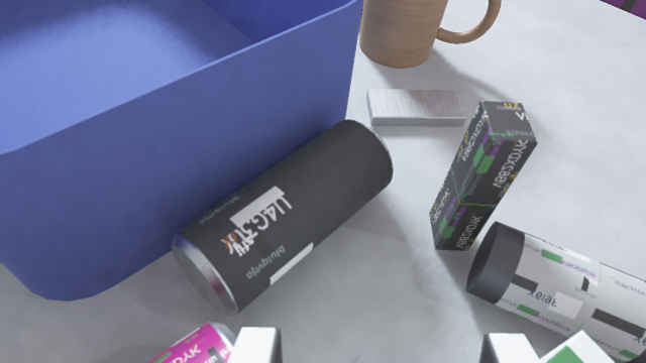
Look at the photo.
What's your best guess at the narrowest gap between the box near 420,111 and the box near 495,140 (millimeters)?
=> approx. 83 mm
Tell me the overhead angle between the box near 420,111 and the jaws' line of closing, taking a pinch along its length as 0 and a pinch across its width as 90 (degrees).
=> approx. 6°
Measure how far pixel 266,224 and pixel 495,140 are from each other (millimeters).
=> approx. 118 mm
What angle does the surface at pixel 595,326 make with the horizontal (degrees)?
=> approx. 63°
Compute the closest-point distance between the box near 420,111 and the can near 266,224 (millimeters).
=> approx. 46 mm
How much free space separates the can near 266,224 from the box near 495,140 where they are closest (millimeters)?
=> approx. 30 mm
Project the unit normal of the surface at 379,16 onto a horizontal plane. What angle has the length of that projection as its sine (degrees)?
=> approx. 89°
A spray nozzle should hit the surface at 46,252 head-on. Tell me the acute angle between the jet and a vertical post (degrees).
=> approx. 90°
